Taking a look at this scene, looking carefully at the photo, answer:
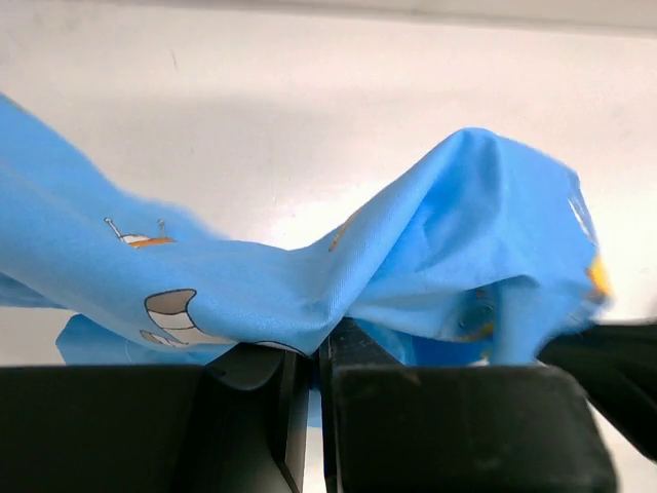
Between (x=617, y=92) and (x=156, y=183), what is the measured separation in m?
0.577

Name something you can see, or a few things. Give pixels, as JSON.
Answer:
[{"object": "cloth", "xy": [441, 236]}]

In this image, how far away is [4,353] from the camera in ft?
1.048

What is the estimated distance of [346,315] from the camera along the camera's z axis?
0.370 ft

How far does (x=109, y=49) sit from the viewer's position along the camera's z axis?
380 mm

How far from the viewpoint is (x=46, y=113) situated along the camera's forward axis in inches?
14.08

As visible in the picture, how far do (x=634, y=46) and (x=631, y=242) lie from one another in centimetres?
28.1

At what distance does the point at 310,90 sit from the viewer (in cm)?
41.9

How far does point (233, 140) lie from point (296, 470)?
0.351 m

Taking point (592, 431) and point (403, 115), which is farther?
point (403, 115)

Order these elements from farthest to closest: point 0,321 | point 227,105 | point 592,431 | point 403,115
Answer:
point 403,115
point 227,105
point 0,321
point 592,431

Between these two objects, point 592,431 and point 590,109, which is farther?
point 590,109

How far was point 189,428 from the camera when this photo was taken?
1.36 inches

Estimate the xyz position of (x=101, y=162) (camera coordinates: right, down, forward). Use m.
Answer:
(-0.208, -0.081, 0.361)

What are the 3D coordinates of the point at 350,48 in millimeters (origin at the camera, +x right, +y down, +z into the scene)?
(21, -224, 440)

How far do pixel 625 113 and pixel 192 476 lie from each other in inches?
25.86

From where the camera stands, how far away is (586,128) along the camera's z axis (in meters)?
0.498

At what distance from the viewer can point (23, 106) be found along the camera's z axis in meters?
0.354
